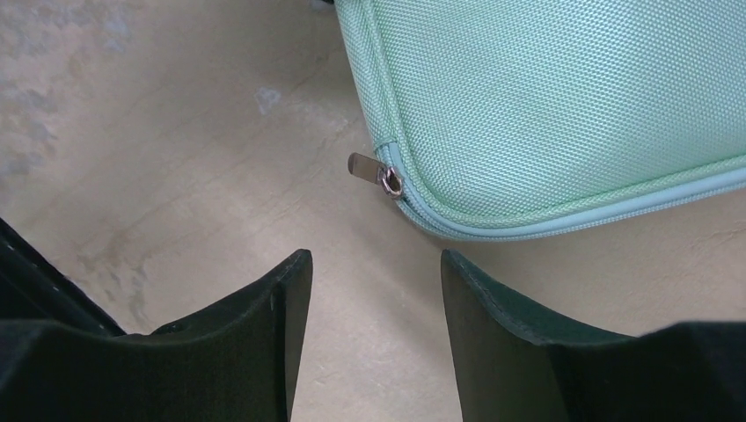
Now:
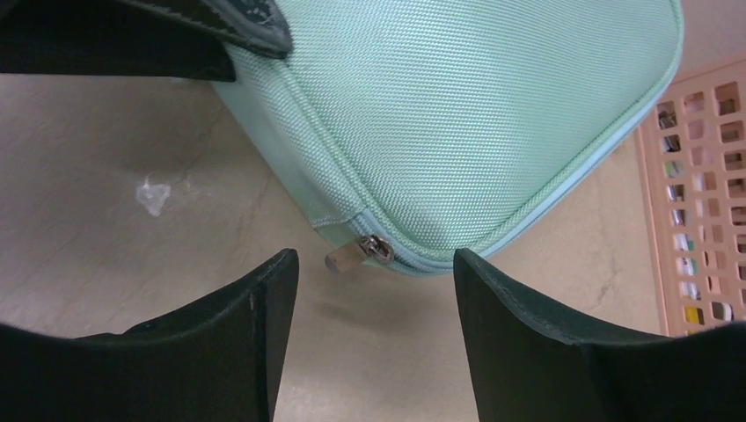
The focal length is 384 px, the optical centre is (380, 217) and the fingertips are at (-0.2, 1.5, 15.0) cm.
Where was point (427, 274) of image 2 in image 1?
[431, 228]
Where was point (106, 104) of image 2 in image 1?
[260, 14]
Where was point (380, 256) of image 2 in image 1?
[389, 189]
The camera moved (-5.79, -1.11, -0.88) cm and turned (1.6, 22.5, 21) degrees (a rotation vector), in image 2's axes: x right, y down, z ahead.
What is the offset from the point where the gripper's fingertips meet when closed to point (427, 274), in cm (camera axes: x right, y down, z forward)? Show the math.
Match in image 1: (431, 228)
Lens distortion: small
Corrected for the turn = (431, 228) rotated by (-1.6, -22.5, -21) degrees = (284, 248)
Disparity in x = 284 − 427 = -143 px
Pixels from centre = 284 − 380 = -96 px
Depth = (focal length × move right − pixels from centre × move ahead) / disparity = (384 × (-5.79) − (-96) × (-0.88)) / (-143) = (-2223.36 − 84.48) / (-143) = -2307.84 / (-143) = 16.1 cm
Right of the camera = (x − centre x) × depth / focal length = (427 − 380) × 16.1 / 384 = 2.0 cm
Down from the camera = (y − centre y) × depth / focal length = (274 − 217) × 16.1 / 384 = 2.4 cm
From the fingertips = (right, down, depth) − fingertips = (2.0, 2.4, 16.1) − (-0.2, 1.5, 15.0) = (2.2, 0.9, 1.1) cm
Would the fingertips close on that exact spot? maybe
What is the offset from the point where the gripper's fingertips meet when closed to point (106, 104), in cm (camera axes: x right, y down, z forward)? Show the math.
Match in image 1: (260, 14)
Lens distortion: small
Corrected for the turn = (260, 14) rotated by (-1.6, -22.5, -21) degrees = (-25, 75)
Disparity in x = -25 − 106 = -131 px
Pixels from centre = -25 − 380 = -405 px
Depth = (focal length × move right − pixels from centre × move ahead) / disparity = (384 × (-5.79) − (-405) × (-0.88)) / (-131) = (-2223.36 − 356.4) / (-131) = -2579.76 / (-131) = 19.7 cm
Right of the camera ≈ -14.3 cm
Down from the camera ≈ -5.9 cm
From the fingertips = (right, down, depth) − fingertips = (-14.3, -5.9, 19.7) − (-0.2, 1.5, 15.0) = (-14.1, -7.4, 4.7) cm
Would the fingertips close on that exact spot? no
